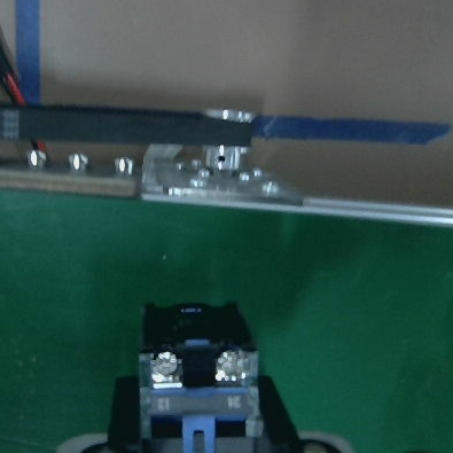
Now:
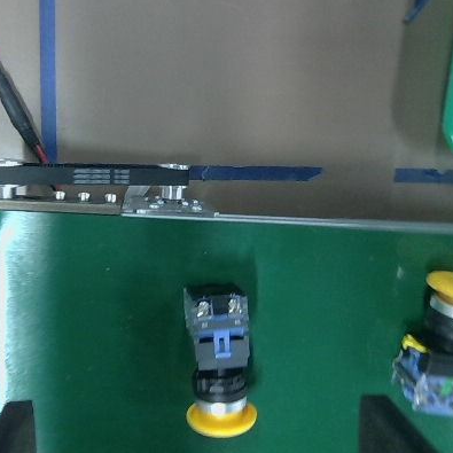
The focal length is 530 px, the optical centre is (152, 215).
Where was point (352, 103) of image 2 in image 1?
out of view
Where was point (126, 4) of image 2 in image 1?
out of view
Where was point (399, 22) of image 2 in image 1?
out of view
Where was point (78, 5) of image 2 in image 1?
out of view
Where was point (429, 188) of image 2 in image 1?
out of view
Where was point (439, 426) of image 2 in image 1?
out of view
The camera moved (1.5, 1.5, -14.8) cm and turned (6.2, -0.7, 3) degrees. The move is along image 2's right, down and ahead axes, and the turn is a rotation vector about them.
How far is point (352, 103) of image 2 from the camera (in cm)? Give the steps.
In image 1: out of view, so can't triangulate
Depth ~ 38.3 cm
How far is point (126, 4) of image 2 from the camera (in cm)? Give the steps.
In image 1: out of view, so can't triangulate
Depth ~ 36.5 cm
